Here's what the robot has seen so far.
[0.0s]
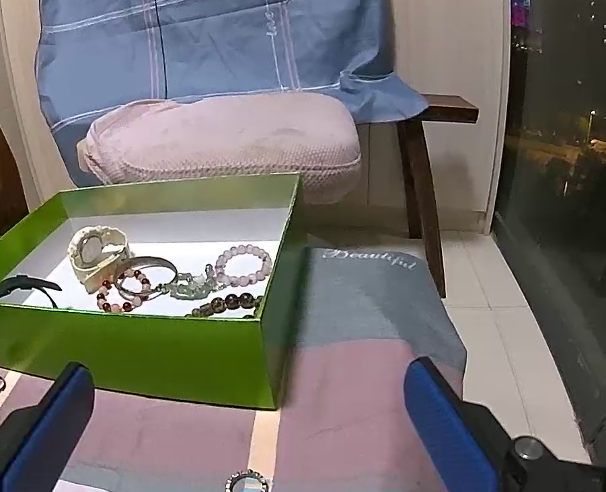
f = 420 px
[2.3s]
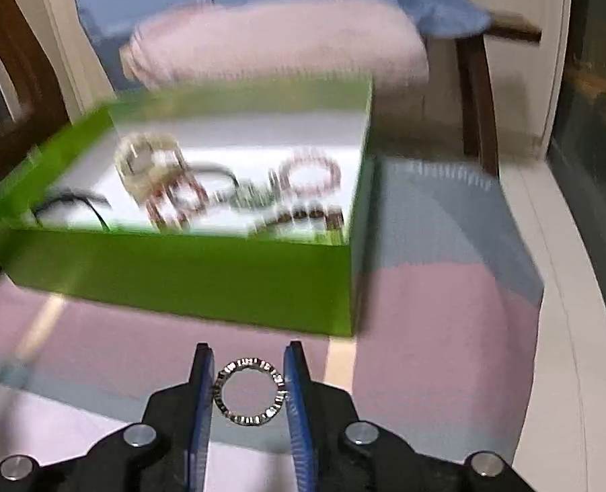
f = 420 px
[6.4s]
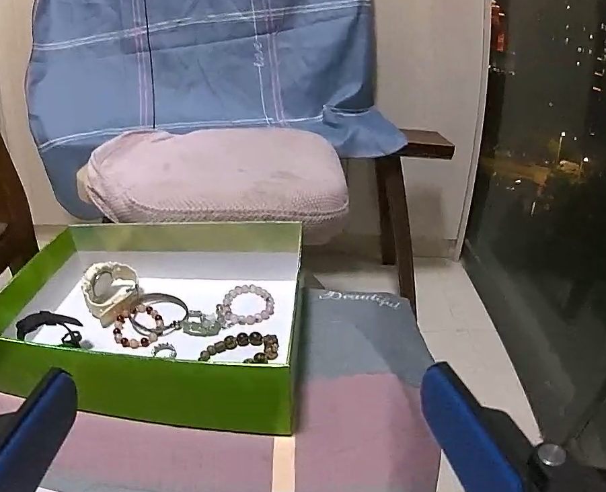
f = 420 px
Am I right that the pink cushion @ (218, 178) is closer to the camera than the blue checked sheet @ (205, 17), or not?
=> Yes
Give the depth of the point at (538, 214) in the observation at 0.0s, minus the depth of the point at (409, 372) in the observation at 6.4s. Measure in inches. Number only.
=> 24.9
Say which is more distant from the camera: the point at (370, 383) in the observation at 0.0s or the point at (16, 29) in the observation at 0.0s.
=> point at (16, 29) in the observation at 0.0s
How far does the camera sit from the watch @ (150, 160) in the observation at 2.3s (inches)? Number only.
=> 14.8
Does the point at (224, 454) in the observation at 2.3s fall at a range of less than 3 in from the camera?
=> No
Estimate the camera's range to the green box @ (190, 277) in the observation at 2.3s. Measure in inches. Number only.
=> 8.5
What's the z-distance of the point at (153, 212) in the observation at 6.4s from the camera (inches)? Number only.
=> 18.6
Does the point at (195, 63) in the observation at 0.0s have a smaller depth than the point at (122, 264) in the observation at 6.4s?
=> No
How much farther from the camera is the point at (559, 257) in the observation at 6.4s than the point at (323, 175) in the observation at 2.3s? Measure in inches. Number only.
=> 18.6
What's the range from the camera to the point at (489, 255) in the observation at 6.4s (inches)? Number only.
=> 45.5
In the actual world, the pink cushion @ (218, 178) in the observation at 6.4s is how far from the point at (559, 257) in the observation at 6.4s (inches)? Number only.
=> 30.0
